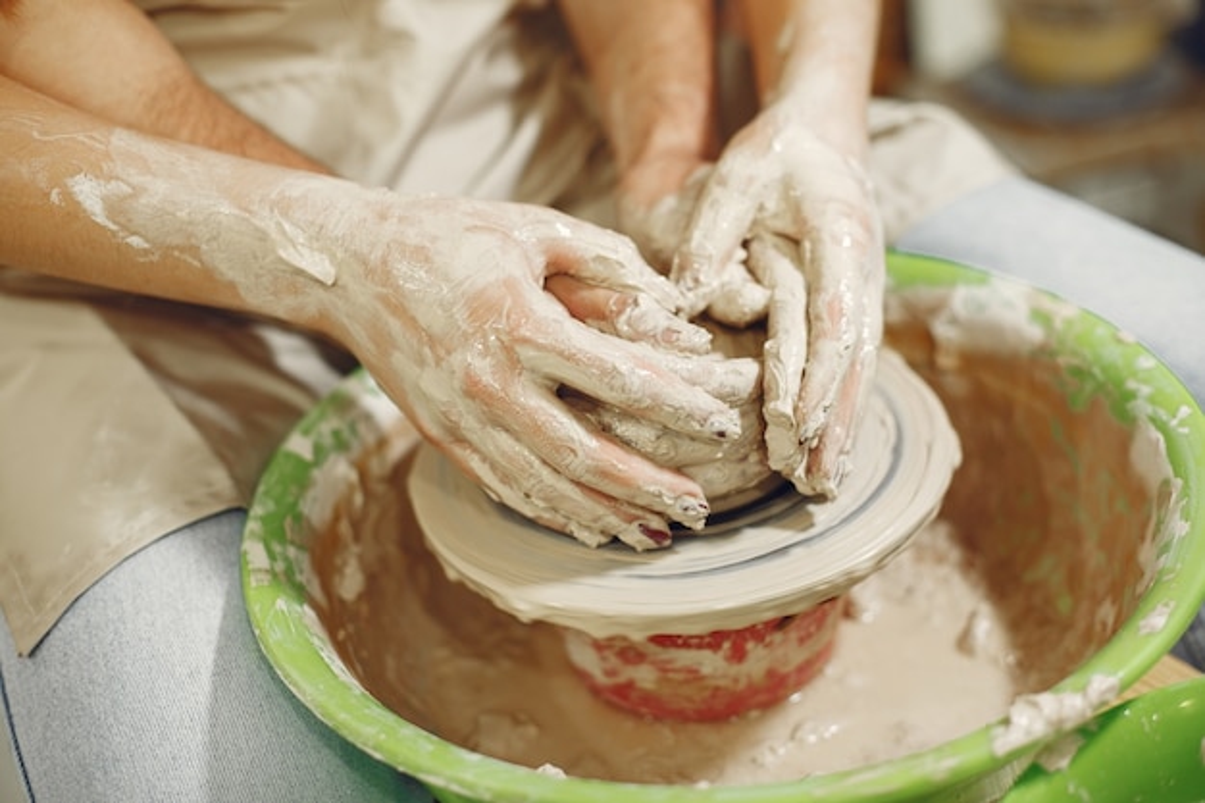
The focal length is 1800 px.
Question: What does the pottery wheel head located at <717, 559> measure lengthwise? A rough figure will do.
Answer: 8 inches

